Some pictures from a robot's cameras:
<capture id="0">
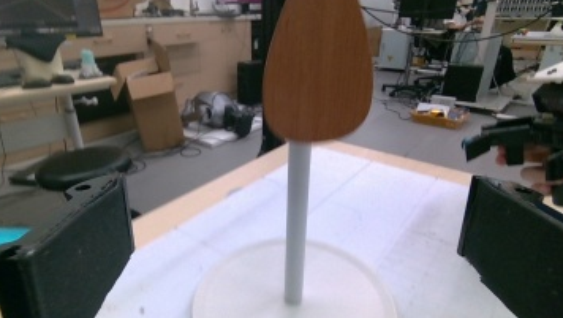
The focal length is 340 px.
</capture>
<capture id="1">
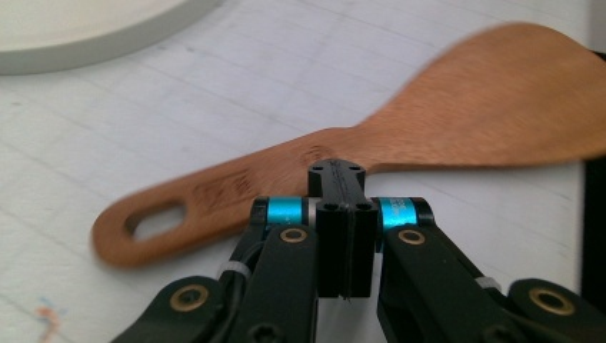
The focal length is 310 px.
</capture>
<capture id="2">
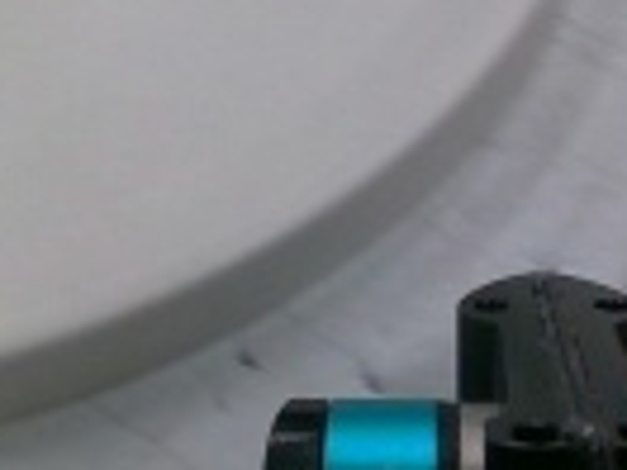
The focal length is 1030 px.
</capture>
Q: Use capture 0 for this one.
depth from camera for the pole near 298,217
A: 31 cm
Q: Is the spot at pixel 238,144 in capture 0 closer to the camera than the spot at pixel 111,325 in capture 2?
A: no
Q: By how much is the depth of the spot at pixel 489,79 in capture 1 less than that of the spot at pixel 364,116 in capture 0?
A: 11 cm
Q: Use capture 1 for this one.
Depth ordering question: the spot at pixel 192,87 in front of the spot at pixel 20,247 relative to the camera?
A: no
